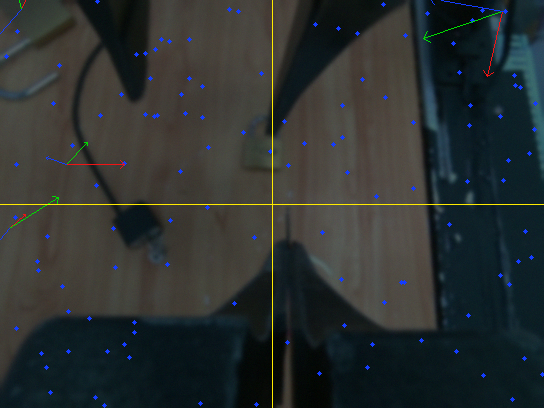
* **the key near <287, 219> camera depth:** 34.5 centimetres
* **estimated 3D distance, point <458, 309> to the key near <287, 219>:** 18.1 centimetres
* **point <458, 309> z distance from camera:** 33.2 centimetres
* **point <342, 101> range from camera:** 38.8 centimetres
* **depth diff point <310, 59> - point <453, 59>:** -23.7 centimetres
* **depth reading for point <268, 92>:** 39.1 centimetres
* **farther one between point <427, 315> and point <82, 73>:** point <82, 73>
